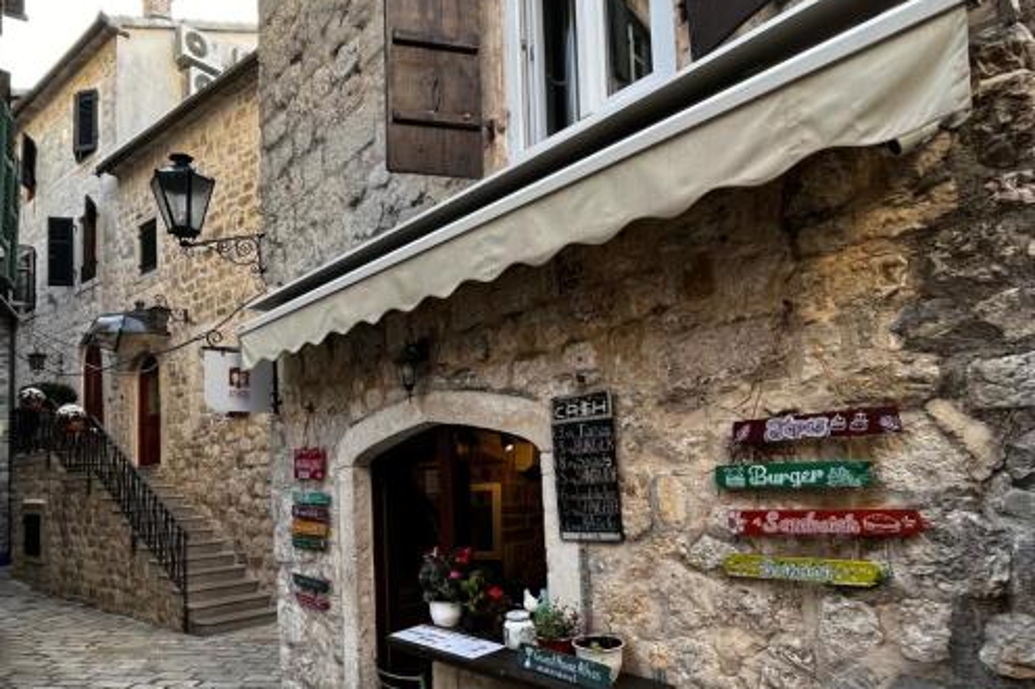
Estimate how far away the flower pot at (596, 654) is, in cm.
316.9
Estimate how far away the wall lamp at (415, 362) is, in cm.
454.7
